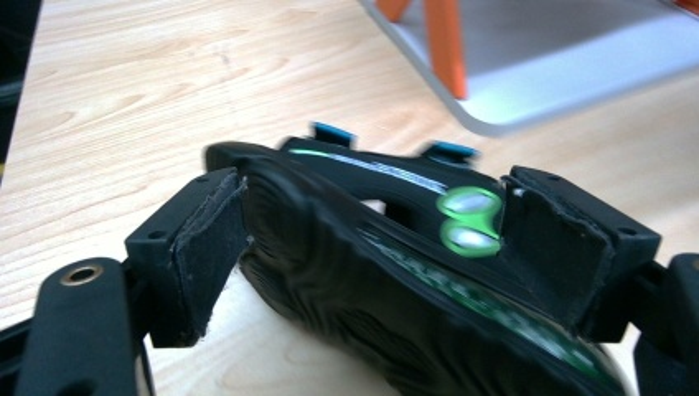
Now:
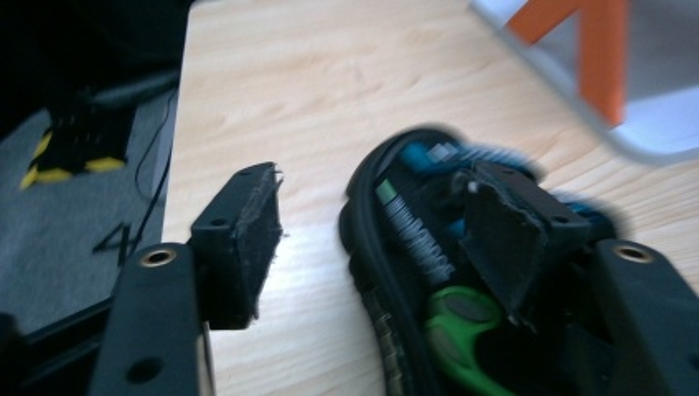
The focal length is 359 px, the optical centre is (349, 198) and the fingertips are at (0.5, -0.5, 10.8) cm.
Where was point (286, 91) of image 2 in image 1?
[146, 80]
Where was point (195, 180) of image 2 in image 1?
[32, 184]
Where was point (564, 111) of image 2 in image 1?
[421, 87]
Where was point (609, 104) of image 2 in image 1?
[454, 82]
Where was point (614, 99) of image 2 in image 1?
[455, 75]
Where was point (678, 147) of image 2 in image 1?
[515, 119]
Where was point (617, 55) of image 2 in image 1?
[455, 37]
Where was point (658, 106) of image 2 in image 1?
[497, 81]
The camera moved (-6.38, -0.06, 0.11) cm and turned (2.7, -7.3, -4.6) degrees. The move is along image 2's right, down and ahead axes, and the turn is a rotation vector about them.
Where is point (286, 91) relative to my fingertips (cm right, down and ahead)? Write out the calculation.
In image 1: (146, 80)
Lens distortion: small
Without the rotation = (146, 80) rotated by (-2.7, 7.3, 4.6) degrees = (213, 92)
Parallax in x = 213 - 286 = -73 px
Pixels from centre = 213 - 349 = -136 px
Depth = (focal length × move right - pixels from centre × move ahead) / parallax = (359 × (-6.38) - (-136) × 0.11) / (-73) = (-2290.42 - (-14.96)) / (-73) = -2275.46 / (-73) = 31.2 cm
Right of the camera = (x - centre x) × depth / focal length = (286 - 349) × 31.2 / 359 = -5.5 cm
Down from the camera = (y - centre y) × depth / focal length = (91 - 198) × 31.2 / 359 = -9.3 cm
Offset = (right, down, depth) - fingertips = (-5.5, -9.3, 31.2) - (0.5, -0.5, 10.8) = (-6.0, -8.8, 20.4) cm
Between the fingers? no
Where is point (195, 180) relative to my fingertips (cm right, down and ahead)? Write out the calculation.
In image 1: (32, 184)
Lens distortion: small
Without the rotation = (32, 184) rotated by (-2.7, 7.3, 4.6) degrees = (107, 180)
Parallax in x = 107 - 195 = -88 px
Pixels from centre = 107 - 349 = -242 px
Depth = (focal length × move right - pixels from centre × move ahead) / parallax = (359 × (-6.38) - (-242) × 0.11) / (-88) = (-2290.42 - (-26.62)) / (-88) = -2263.8 / (-88) = 25.7 cm
Right of the camera = (x - centre x) × depth / focal length = (195 - 349) × 25.7 / 359 = -11.0 cm
Down from the camera = (y - centre y) × depth / focal length = (180 - 198) × 25.7 / 359 = -1.3 cm
Offset = (right, down, depth) - fingertips = (-11.0, -1.3, 25.7) - (0.5, -0.5, 10.8) = (-11.5, -0.8, 14.9) cm
Between the fingers? no
